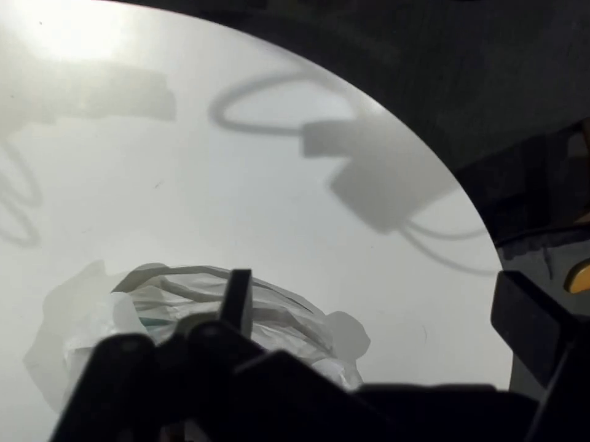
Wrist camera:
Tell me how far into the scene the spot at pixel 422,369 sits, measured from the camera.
22.3 in
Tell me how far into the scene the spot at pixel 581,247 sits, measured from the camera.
36.3 in
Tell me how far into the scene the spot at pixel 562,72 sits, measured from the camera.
53.5 in
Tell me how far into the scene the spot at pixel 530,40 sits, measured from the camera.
51.7 in
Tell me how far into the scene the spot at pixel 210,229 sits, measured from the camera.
17.6 in
